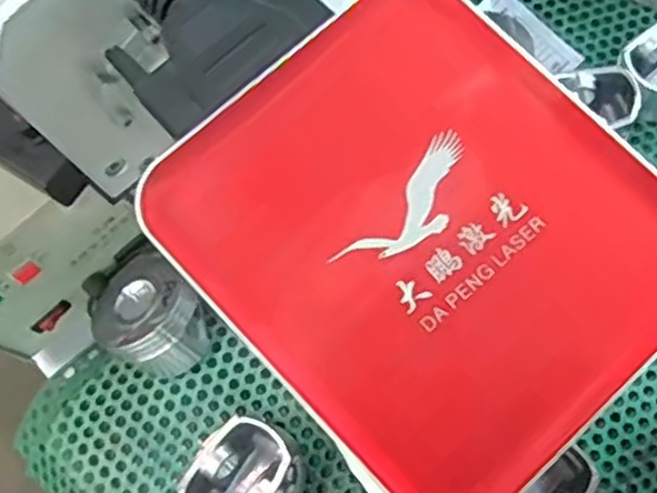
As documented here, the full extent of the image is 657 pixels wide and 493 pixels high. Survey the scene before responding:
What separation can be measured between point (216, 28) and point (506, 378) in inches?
4.93

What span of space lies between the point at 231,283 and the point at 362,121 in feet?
0.17

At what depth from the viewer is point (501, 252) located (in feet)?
0.56

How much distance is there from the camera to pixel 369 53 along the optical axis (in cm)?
19.4

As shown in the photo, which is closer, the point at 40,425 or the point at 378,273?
the point at 378,273

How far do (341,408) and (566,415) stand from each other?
0.05m

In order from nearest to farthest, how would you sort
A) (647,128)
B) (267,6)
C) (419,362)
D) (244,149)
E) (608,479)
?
(419,362) → (244,149) → (267,6) → (608,479) → (647,128)

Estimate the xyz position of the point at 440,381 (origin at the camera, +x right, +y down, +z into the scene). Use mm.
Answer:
(26, 31, 164)

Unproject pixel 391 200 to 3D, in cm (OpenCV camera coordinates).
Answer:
(1.6, -1.1, 18.1)

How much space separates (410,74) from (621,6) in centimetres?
50.3

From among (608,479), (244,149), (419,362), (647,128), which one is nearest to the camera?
(419,362)

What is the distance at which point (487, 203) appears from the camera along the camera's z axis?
0.18 metres

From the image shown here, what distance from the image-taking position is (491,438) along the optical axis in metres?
0.16

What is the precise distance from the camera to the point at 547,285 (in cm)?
16.9

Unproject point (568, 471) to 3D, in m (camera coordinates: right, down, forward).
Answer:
(0.166, 0.156, 0.474)

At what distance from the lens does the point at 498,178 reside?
0.584ft

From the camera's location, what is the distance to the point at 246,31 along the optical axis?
212 millimetres

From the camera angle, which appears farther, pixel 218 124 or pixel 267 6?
pixel 267 6

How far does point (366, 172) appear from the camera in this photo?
0.18 m

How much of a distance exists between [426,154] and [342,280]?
3.8 centimetres

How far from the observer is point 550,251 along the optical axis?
170mm

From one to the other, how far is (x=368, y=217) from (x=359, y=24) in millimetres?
53

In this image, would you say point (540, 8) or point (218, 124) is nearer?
point (218, 124)
